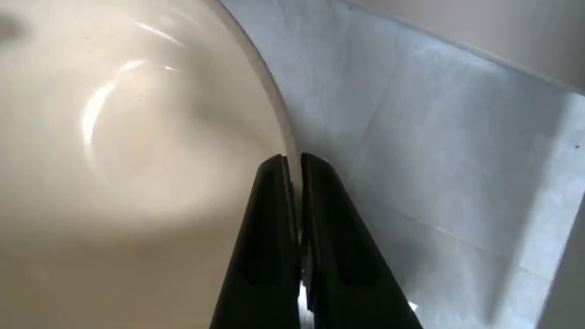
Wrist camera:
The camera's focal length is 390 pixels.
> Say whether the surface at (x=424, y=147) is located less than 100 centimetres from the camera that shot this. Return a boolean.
True
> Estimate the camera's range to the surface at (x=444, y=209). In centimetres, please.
It's about 66 centimetres away.
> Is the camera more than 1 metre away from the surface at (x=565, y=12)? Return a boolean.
False
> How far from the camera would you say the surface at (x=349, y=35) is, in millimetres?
The surface at (x=349, y=35) sits about 660 millimetres away.
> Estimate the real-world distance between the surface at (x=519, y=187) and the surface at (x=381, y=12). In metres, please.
Approximately 0.35 metres.
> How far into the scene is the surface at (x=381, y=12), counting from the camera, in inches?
Close to 21 inches.
